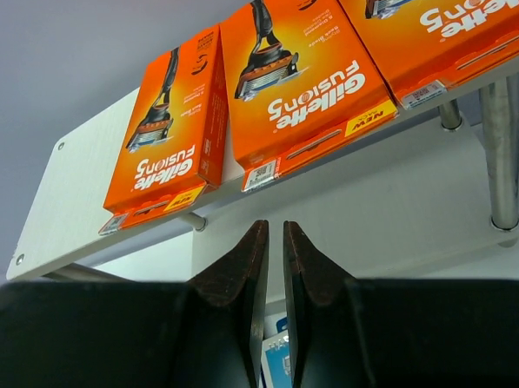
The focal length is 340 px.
Measured along the approach axis, the fingertips are short of the orange razor pack located at (435, 29) by 3.7 inches.
To bring the tool in line with the orange razor pack located at (435, 29), nudge it right.
